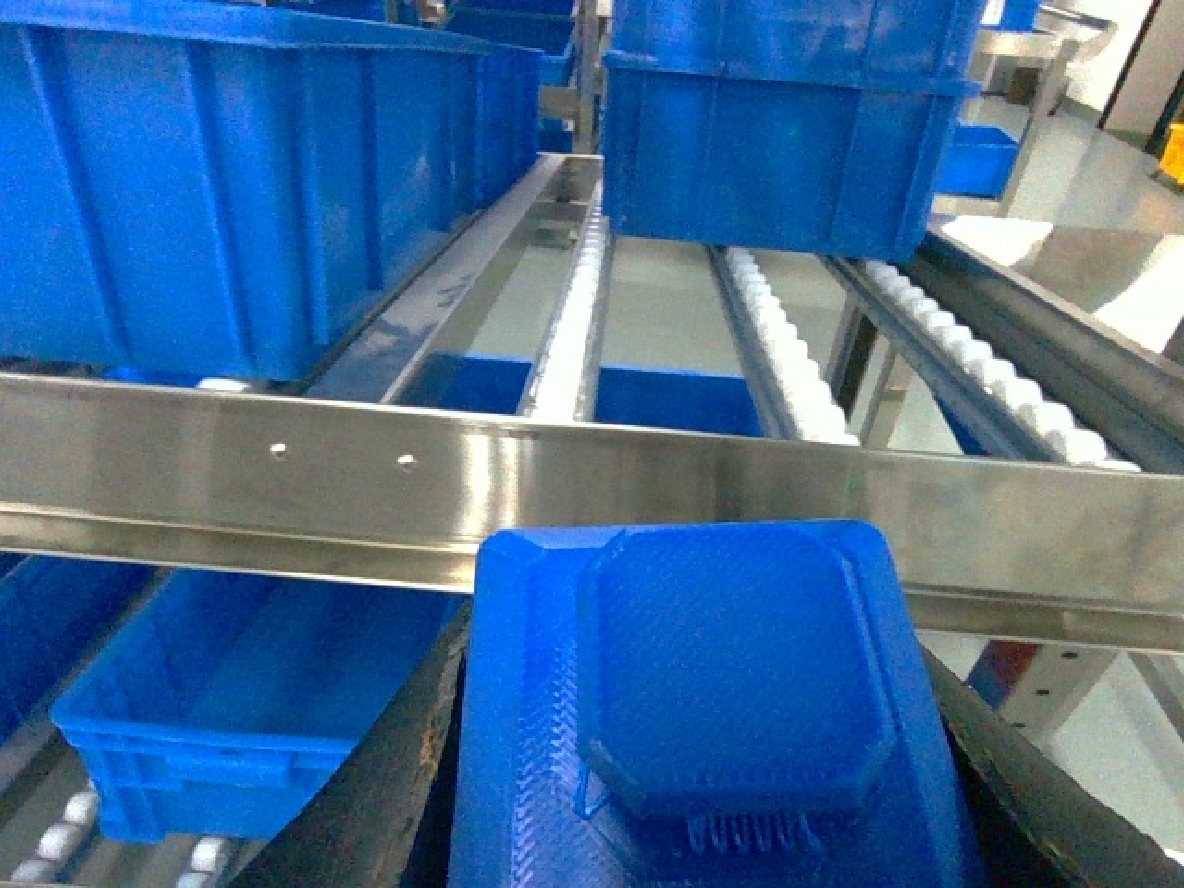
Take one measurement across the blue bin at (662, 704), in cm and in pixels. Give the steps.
True span ≈ 4.6 cm
Opposite edges: (465, 704), (935, 704)
Apparent span = 935 − 465 = 470 px
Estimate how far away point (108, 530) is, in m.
0.36
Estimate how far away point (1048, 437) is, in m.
0.43
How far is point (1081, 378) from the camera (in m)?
0.53
